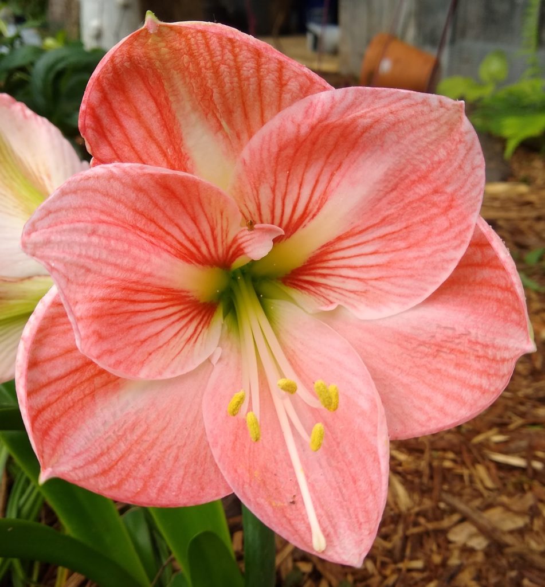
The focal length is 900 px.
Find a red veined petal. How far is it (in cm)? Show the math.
Position in the image: (187, 96)
Edge pixels: (79, 117), (321, 78)
Span in pixels = √((321 − 79)² + (117 − 78)²) = 245 px
Actual span ≈ 7.1 cm
Distance = focal length × actual span / span in pixels = 900 × 7.1 / 245 = 26.1 cm
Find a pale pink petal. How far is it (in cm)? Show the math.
Position in the image: (323, 469)
Edge pixels: (265, 302), (347, 563)
Span in pixels = √((347 − 265)² + (563 − 302)²) = 274 px
Actual span ≈ 8.5 cm
Distance = focal length × actual span / span in pixels = 900 × 8.5 / 274 = 27.9 cm
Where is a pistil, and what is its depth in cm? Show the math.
Position in the image: (279, 390)
Edge pixels: (237, 270), (324, 547)
Span in pixels = √((324 − 237)² + (547 − 270)²) = 290 px
Actual span ≈ 9.4 cm
Distance = focal length × actual span / span in pixels = 900 × 9.4 / 290 = 29.2 cm
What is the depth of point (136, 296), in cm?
26.7
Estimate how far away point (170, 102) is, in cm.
26.4
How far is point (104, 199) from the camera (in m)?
0.25
